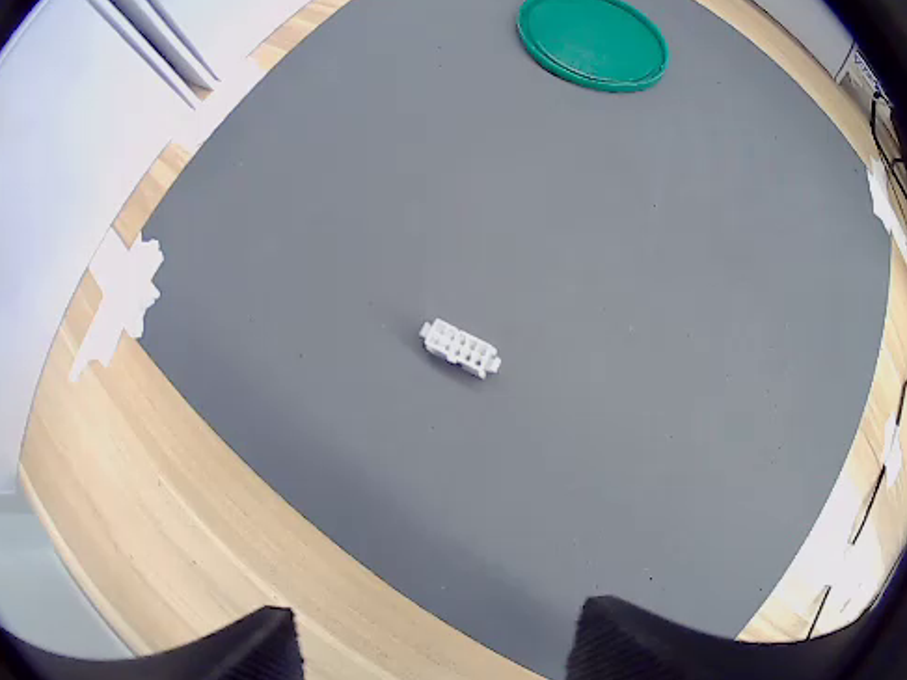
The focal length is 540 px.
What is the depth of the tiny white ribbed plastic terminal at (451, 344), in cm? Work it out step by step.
True size ≈ 3.1 cm
Opposite edges: (422, 330), (499, 368)
Size in pixels = √((499 − 422)² + (368 − 330)²) = 86 px
Depth = focal length × true size / size in pixels = 540 × 3.1 / 86 = 19.5 cm
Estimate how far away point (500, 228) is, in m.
0.21
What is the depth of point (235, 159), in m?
0.24
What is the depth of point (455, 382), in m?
0.21
